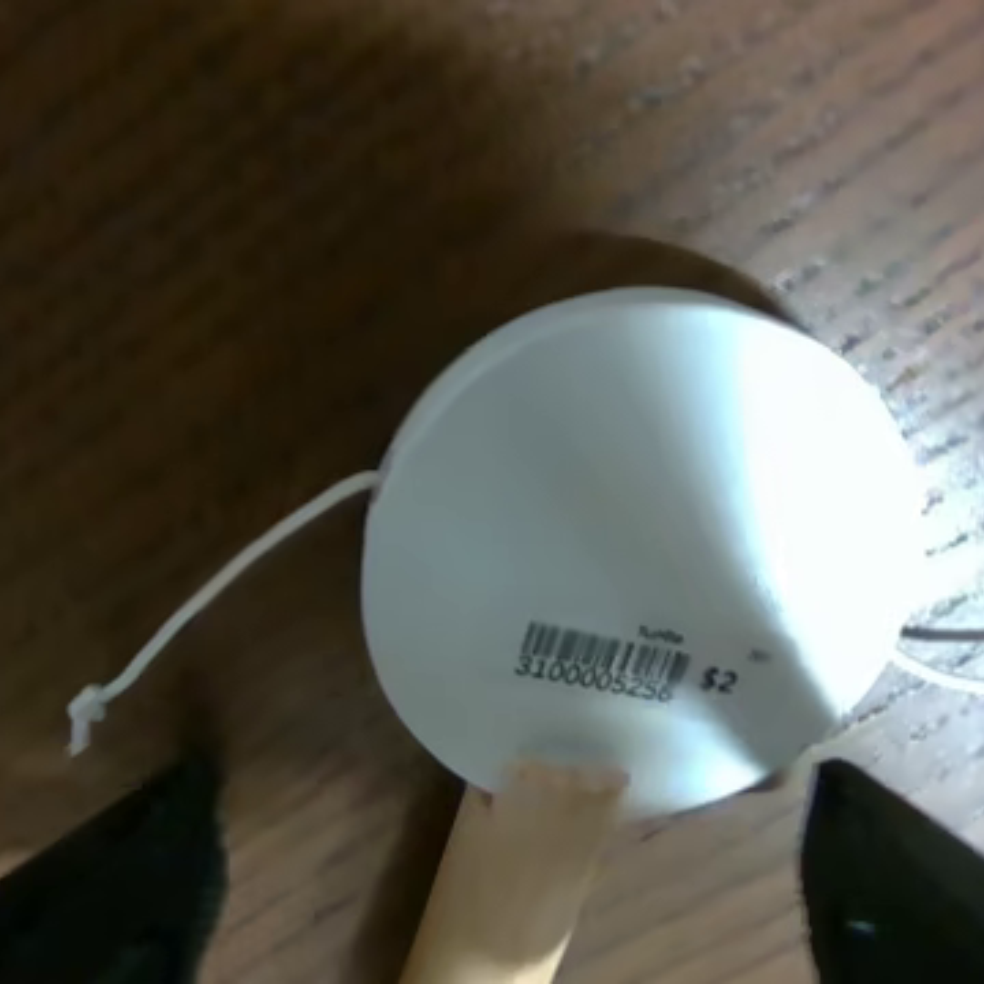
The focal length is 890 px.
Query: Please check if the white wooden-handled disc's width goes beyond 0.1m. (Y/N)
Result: N
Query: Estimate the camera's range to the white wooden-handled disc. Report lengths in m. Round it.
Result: 0.07m
